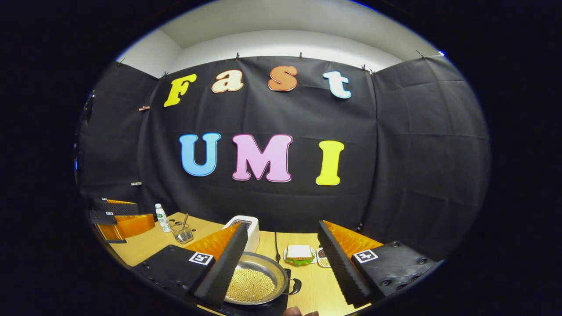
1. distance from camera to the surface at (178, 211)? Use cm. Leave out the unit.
73.7
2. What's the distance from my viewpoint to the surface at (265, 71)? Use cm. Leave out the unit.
85.8
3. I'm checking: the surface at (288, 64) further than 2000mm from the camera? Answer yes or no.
No.
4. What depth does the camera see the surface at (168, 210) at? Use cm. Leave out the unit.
68.7
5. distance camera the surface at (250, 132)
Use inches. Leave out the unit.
34.6
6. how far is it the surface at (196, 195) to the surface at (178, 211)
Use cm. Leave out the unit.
23.2
